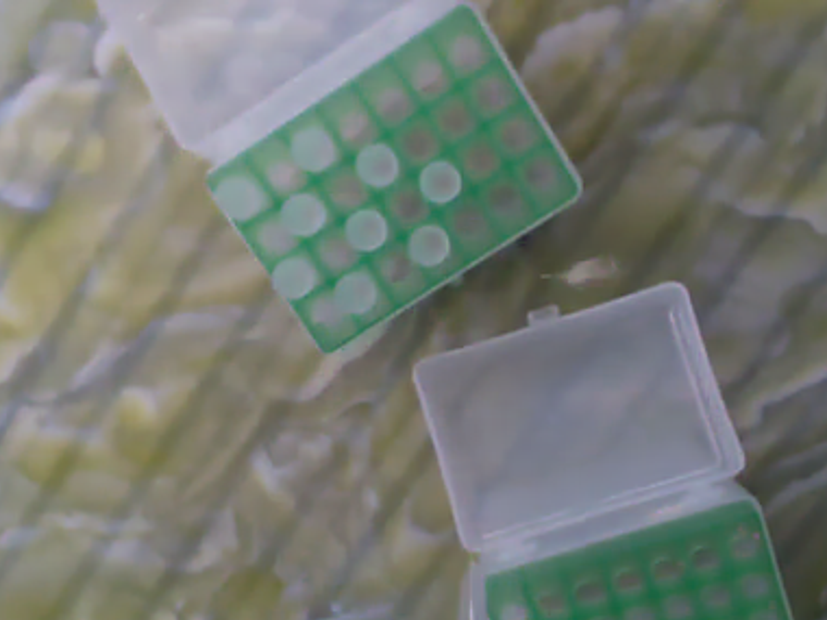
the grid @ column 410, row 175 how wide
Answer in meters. 0.082 meters
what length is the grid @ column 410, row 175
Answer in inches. 4.7 inches
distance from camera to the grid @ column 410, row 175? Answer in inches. 14.7 inches
